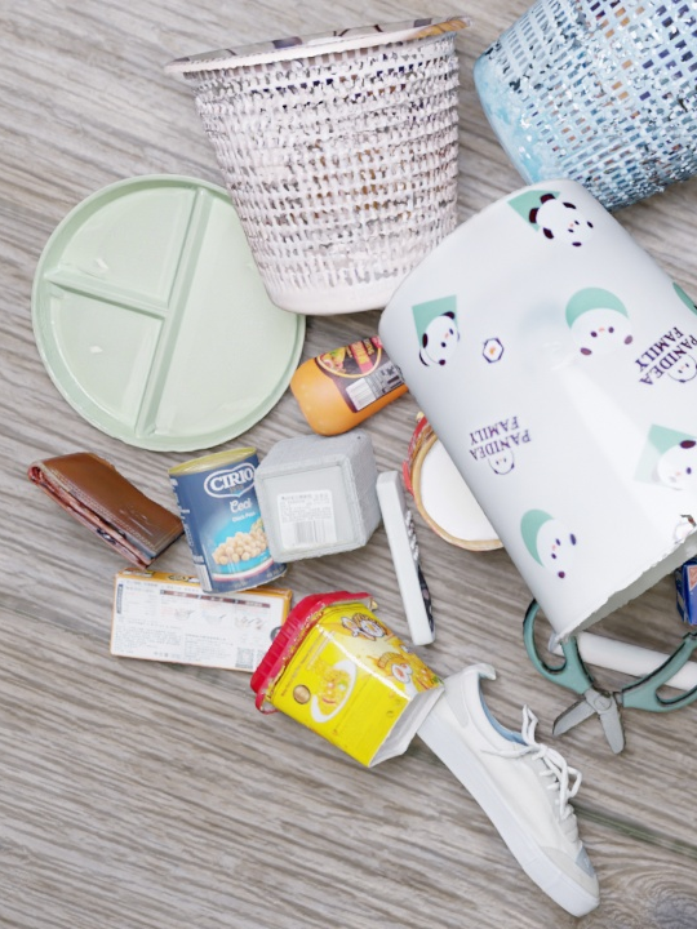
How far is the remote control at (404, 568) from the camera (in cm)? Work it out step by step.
Edge pixels: (387, 470), (425, 644)
Actual size parallel to the image plane ~ 15.3 cm
Size in the image = sqrt((425 - 387)**2 + (644 - 470)**2) = 178 px
Focal length ~ 1180 px
Distance from the camera = focal length * actual size / size in the image = 1180 * 15.3 / 178 = 101.4 cm
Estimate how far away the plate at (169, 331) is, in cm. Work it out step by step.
Edge pixels: (169, 175), (169, 453)
Actual size parallel to the image plane ~ 23.3 cm
Size in the image = 453 - 175 = 278 px
Distance from the camera = focal length * actual size / size in the image = 1180 * 23.3 / 278 = 98.9 cm
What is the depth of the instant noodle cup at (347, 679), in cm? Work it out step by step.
Edge pixels: (279, 631), (424, 721)
Actual size parallel to the image plane ~ 14.3 cm
Size in the image = sqrt((424 - 279)**2 + (721 - 631)**2) = 171 px
Distance from the camera = focal length * actual size / size in the image = 1180 * 14.3 / 171 = 98.7 cm
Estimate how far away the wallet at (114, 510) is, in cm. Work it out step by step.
Edge pixels: (47, 458), (165, 550)
Actual size parallel to the image plane ~ 12.5 cm
Size in the image = sqrt((165 - 47)**2 + (550 - 458)**2) = 150 px
Distance from the camera = focal length * actual size / size in the image = 1180 * 12.5 / 150 = 98.3 cm
